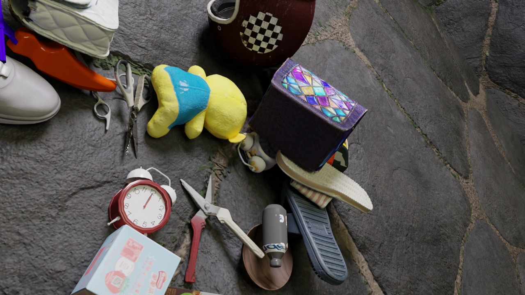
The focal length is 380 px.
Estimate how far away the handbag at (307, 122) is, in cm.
79.2
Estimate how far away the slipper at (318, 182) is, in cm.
80.3
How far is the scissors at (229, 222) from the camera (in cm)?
65.0
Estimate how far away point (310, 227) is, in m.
0.71
